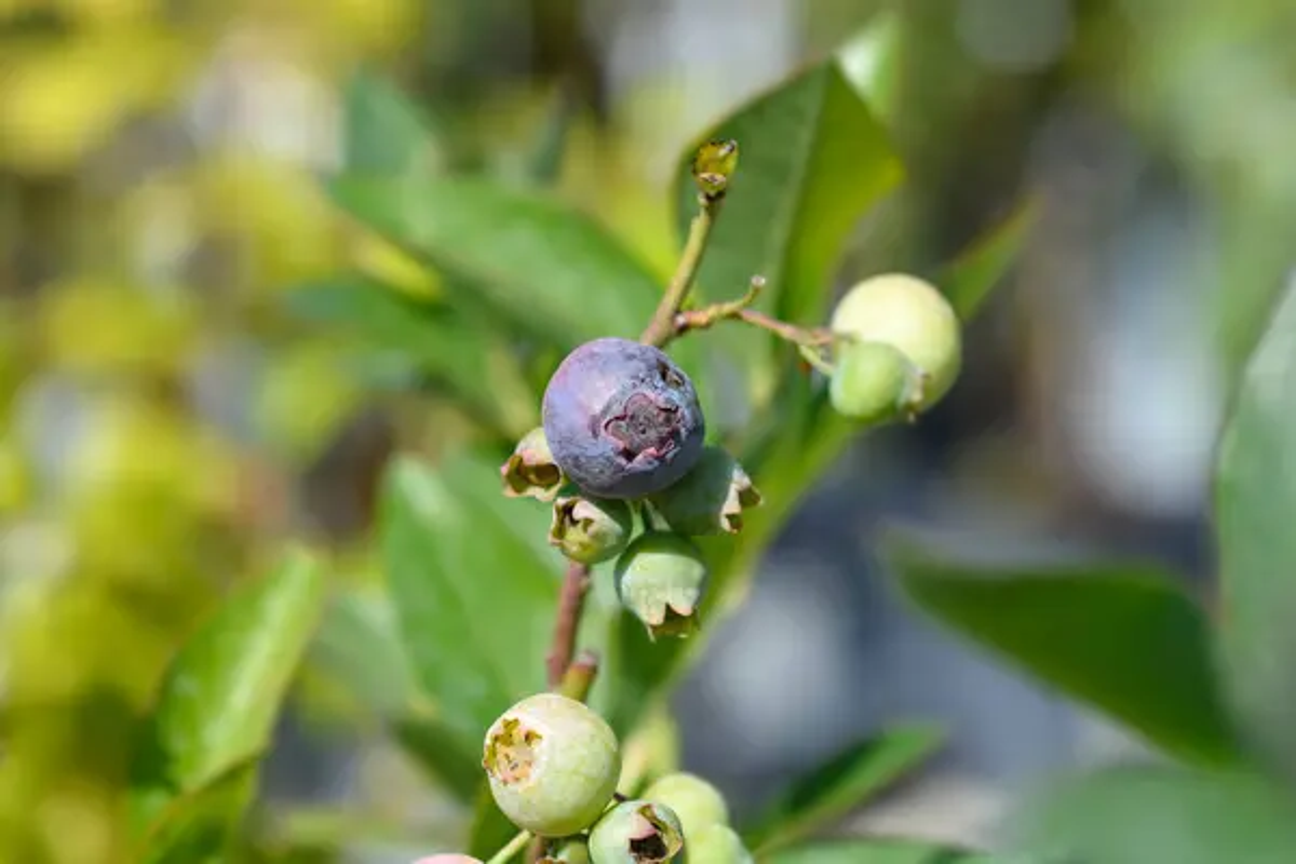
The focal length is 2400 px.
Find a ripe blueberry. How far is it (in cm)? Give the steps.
Position in the image: (623, 420)
Edge pixels: (562, 361), (681, 476)
Size in the image = √((681 − 562)² + (476 − 361)²) = 165 px
Actual size ≈ 1.4 cm
Depth = focal length × actual size / size in the image = 2400 × 1.4 / 165 = 20.4 cm
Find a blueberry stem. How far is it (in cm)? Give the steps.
Position in the image: (683, 273)
Edge pixels: (653, 344), (716, 195)
Size in the image = √((716 − 653)² + (344 − 195)²) = 162 px
Actual size ≈ 1.4 cm
Depth = focal length × actual size / size in the image = 2400 × 1.4 / 162 = 20.7 cm
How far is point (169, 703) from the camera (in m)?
0.278
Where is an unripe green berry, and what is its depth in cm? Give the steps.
Position in the image: (551, 765)
Edge pixels: (530, 696), (573, 832)
Size in the image = √((573 − 530)² + (832 − 696)²) = 143 px
Actual size ≈ 1.2 cm
Depth = focal length × actual size / size in the image = 2400 × 1.2 / 143 = 20.1 cm
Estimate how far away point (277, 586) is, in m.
0.285
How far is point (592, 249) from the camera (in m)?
0.287
